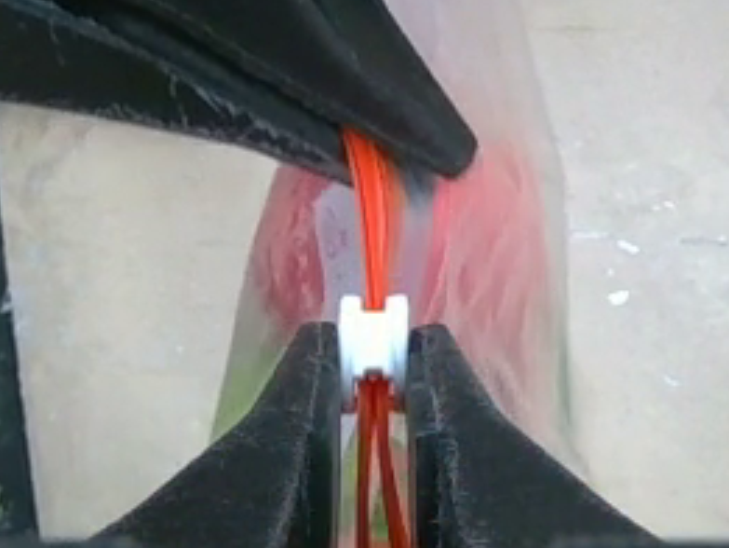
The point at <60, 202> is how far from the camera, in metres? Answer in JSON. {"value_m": 0.456}
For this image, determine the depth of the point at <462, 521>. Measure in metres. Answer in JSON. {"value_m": 0.081}
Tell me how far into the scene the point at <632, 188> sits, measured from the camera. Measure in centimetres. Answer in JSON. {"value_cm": 43.6}
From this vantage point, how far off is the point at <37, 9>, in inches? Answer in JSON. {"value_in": 4.8}
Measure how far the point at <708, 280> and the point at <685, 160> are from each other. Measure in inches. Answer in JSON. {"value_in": 2.1}
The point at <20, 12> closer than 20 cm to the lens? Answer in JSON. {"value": true}
